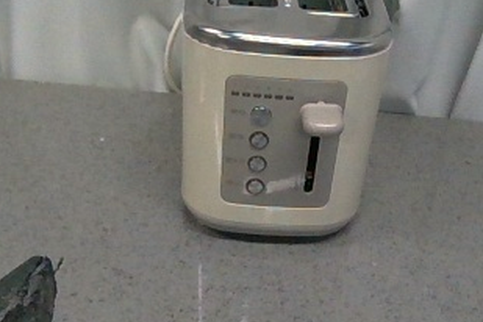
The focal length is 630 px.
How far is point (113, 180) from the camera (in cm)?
58.4
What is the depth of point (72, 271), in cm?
47.9
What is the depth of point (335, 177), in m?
0.475
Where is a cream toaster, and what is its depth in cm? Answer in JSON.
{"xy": [285, 19], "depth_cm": 43.7}
